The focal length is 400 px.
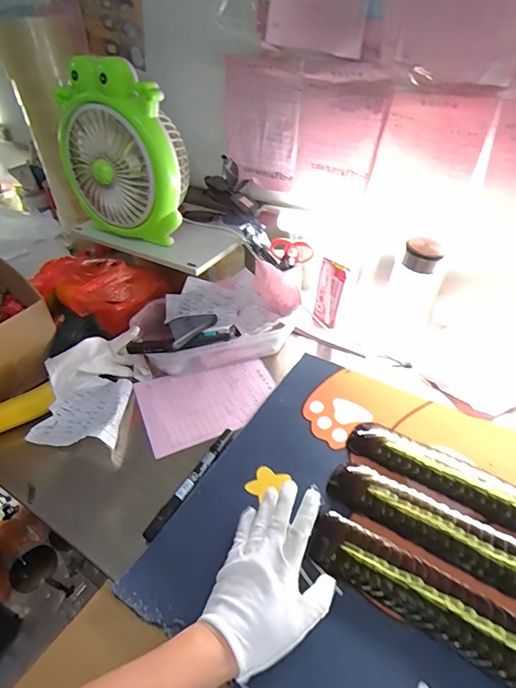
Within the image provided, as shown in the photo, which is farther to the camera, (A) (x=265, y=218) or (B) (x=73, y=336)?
(A) (x=265, y=218)

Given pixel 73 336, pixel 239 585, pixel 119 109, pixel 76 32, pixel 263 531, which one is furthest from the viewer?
pixel 76 32

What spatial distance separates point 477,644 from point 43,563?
0.548 meters

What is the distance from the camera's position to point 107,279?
598 millimetres

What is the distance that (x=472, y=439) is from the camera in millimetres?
544

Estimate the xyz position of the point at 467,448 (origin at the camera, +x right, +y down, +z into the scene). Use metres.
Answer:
(0.275, 0.138, 0.535)

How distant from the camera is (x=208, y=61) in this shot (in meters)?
0.853

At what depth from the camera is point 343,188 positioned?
63.9 centimetres

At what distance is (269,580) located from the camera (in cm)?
37.5

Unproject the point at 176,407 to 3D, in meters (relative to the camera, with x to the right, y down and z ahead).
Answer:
(-0.123, 0.095, 0.606)

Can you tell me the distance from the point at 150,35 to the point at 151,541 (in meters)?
0.792

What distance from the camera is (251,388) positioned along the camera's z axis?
24.98 inches

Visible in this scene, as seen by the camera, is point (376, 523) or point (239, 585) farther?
point (376, 523)

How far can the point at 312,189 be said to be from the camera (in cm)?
67.4

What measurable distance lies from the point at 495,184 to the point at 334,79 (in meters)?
0.269

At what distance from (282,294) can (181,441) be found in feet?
0.963

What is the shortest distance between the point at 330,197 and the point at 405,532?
495 mm

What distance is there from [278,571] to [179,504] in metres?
0.151

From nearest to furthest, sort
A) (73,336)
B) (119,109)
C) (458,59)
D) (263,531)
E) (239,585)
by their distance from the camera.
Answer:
(239,585), (263,531), (458,59), (119,109), (73,336)

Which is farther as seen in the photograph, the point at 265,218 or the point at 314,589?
the point at 265,218

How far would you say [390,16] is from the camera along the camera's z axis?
1.616ft

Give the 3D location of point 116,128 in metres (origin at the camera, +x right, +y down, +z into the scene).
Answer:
(-0.206, -0.311, 0.580)

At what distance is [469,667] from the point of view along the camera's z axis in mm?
358
